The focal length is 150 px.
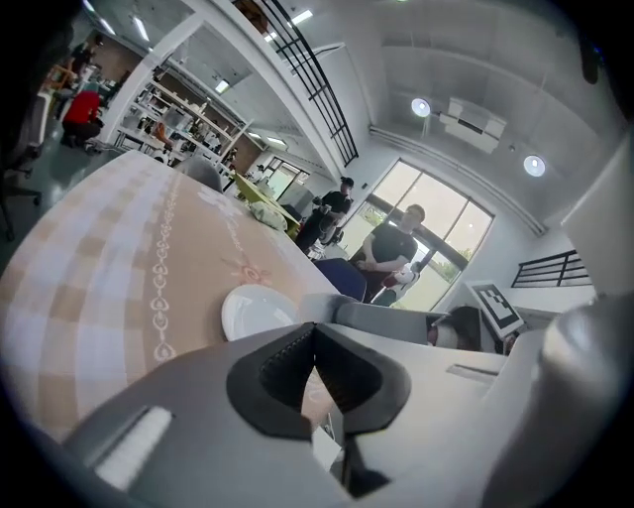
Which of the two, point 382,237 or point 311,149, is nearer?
point 382,237

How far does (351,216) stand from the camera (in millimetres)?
4345

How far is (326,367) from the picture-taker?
0.086m

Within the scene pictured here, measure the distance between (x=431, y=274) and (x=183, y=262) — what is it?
4.519 meters

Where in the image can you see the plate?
(256, 311)

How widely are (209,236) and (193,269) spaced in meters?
0.110

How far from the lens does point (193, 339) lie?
0.105 meters

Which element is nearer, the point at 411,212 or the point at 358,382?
the point at 358,382

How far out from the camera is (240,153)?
14.829 feet

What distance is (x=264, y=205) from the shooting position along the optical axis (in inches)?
23.12

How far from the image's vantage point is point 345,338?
80 mm

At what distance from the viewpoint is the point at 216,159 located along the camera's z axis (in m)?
2.120

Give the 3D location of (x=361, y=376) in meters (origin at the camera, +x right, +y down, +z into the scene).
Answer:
(0.022, 0.063, 0.061)

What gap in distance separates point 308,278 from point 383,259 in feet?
3.056

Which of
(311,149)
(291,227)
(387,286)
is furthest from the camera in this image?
(311,149)

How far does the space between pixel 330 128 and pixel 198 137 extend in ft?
10.243

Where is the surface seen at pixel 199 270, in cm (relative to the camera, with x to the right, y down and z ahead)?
(-16.5, 2.7, 17.8)

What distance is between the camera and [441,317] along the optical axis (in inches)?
3.48
